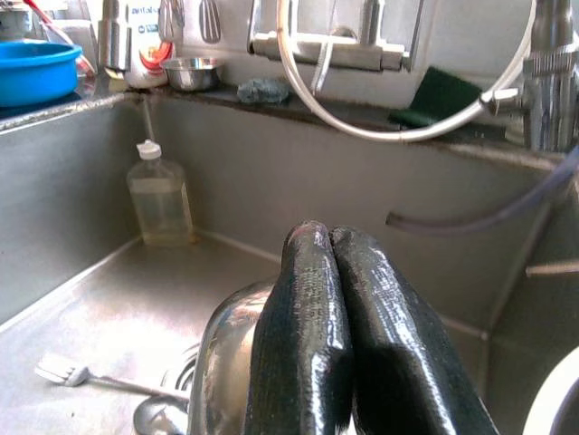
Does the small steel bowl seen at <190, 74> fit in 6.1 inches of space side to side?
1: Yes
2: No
1

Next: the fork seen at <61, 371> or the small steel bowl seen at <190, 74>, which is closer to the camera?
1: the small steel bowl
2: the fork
2

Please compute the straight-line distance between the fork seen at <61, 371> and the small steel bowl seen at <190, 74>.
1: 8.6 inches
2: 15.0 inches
2

